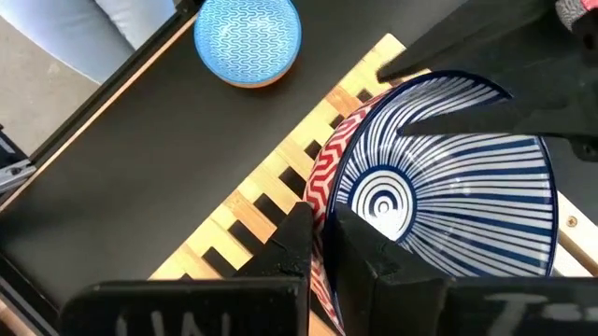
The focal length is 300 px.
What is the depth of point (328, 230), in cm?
9.3
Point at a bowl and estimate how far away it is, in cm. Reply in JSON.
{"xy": [248, 31], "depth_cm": 36.9}
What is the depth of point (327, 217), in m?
0.095
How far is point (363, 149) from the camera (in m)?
0.135
